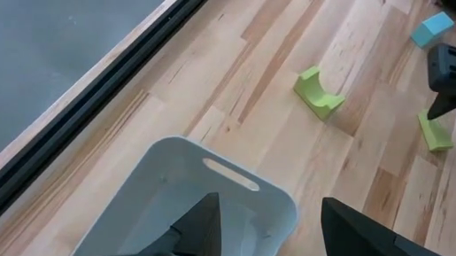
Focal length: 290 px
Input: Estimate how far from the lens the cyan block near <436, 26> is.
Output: Roughly 18.1 inches from the viewpoint.
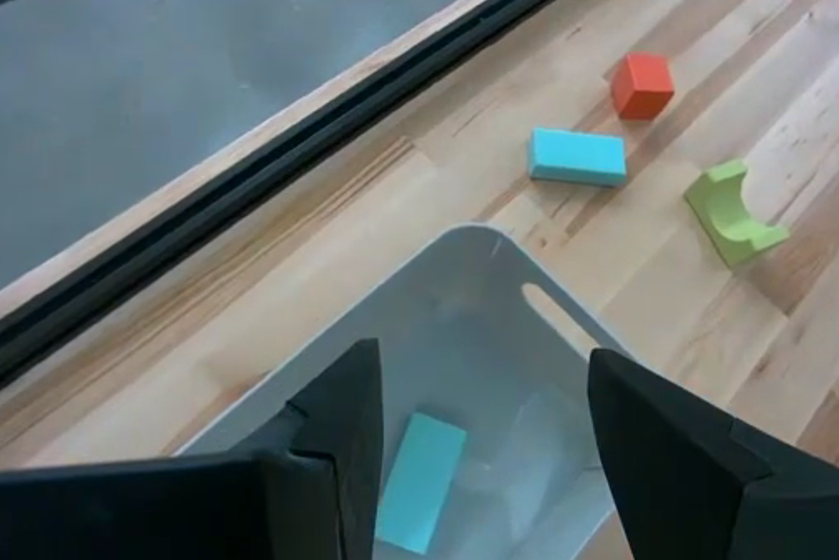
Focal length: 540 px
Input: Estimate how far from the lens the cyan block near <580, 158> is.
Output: Roughly 13.6 inches from the viewpoint.
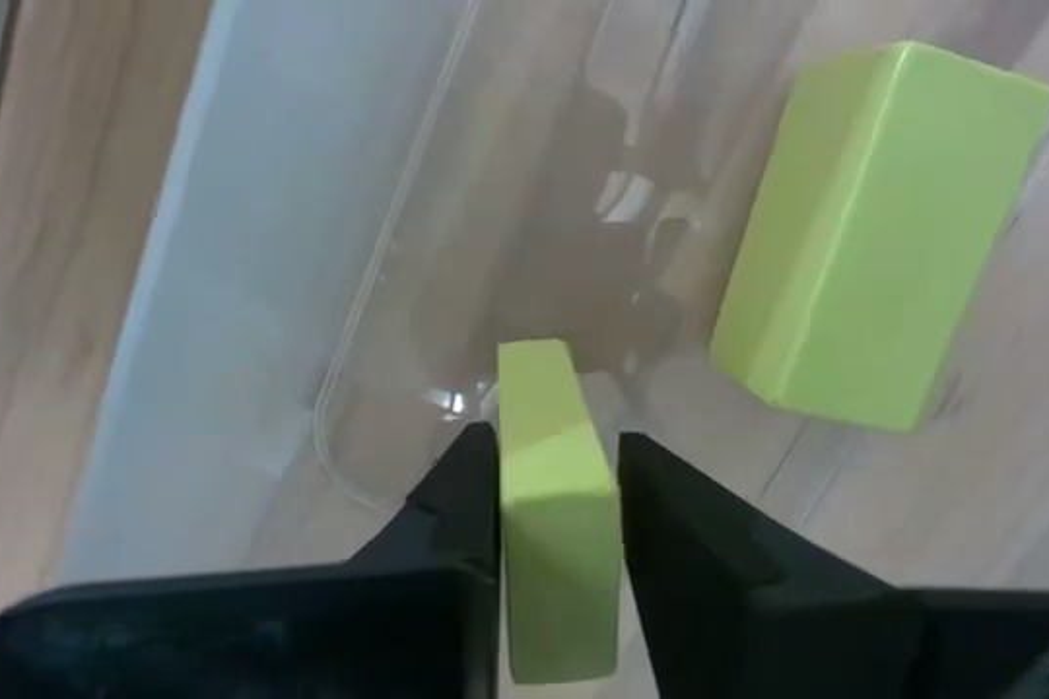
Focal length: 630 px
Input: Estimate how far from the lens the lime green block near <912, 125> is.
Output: Roughly 3.8 inches from the viewpoint.
